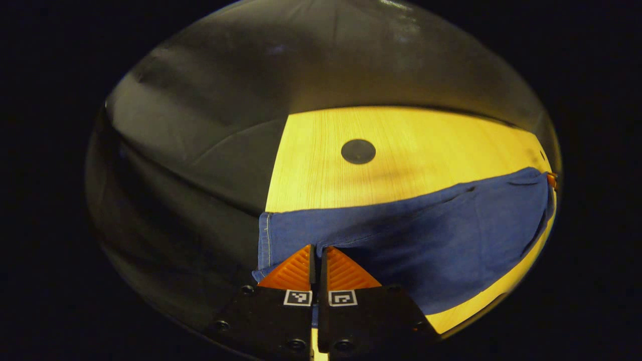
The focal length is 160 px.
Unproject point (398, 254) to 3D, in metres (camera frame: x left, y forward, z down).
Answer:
(-0.076, 0.128, 0.078)

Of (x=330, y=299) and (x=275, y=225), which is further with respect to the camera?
(x=275, y=225)

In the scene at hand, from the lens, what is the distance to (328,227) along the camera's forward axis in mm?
156

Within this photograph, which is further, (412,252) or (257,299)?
(412,252)

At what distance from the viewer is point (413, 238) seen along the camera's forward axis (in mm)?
133

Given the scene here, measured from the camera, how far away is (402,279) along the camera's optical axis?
0.378 feet

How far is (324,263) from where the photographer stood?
0.103m

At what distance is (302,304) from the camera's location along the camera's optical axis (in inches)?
2.24

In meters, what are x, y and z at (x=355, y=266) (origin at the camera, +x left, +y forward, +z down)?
(-0.024, 0.096, 0.066)

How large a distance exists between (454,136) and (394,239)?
218mm

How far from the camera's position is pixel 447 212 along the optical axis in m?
0.135

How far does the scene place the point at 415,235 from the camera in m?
0.134

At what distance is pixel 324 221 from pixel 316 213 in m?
0.014

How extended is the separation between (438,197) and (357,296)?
15.1cm

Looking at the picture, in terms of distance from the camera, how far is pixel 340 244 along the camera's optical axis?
0.142 m

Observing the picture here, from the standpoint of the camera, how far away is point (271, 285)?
0.077 m

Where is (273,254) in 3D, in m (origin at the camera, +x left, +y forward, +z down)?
(0.050, 0.150, 0.086)

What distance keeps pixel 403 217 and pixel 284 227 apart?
12.7cm

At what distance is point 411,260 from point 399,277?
0.022 meters

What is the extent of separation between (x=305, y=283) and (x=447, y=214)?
0.163m

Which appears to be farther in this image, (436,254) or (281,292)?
(436,254)
